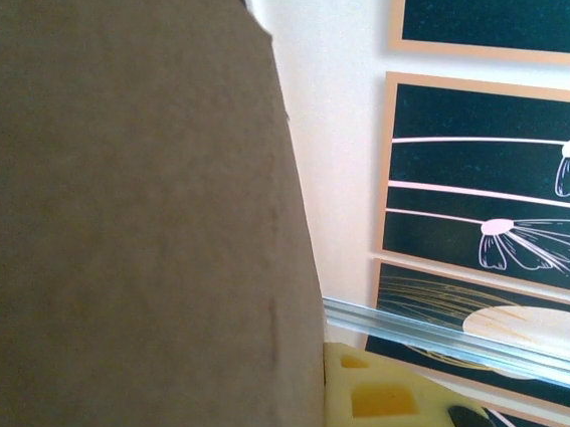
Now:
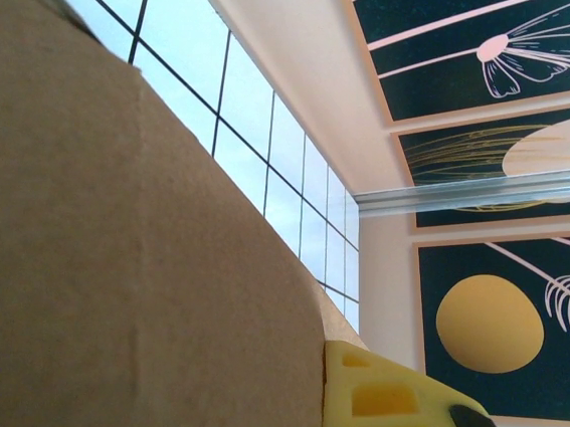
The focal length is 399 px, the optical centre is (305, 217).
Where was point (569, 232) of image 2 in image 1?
[504, 408]
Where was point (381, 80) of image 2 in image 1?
[387, 213]
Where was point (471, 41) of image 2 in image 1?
[481, 214]
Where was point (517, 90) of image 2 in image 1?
[503, 267]
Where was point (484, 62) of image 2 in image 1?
[484, 235]
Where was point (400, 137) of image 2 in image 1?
[382, 264]
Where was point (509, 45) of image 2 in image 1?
[511, 230]
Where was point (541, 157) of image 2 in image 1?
[501, 328]
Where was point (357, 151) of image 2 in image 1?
[336, 260]
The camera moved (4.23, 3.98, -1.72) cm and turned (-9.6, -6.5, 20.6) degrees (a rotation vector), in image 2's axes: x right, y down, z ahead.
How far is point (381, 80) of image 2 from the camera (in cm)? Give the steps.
In image 1: (387, 213)
Lens distortion: small
Without the rotation = (387, 213) rotated by (9.6, 6.5, -20.6) degrees = (418, 107)
Disparity in x = 418 - 381 = 37 px
Pixels from centre = 418 - 305 = 113 px
Depth = (focal length * move right - pixels from centre * move ahead) / disparity = (399 * 4.23 - 113 * (-1.72)) / 37 = (1687.77 - (-194.36)) / 37 = 1882.13 / 37 = 50.9 cm
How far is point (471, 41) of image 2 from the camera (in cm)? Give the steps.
In image 1: (481, 214)
Lens distortion: small
Without the rotation = (481, 214) rotated by (9.6, 6.5, -20.6) degrees = (517, 69)
Disparity in x = 517 - 471 = 46 px
Pixels from centre = 517 - 305 = 212 px
Depth = (focal length * move right - pixels from centre * move ahead) / disparity = (399 * 4.23 - 212 * (-1.72)) / 46 = (1687.77 - (-364.64)) / 46 = 2052.41 / 46 = 44.6 cm
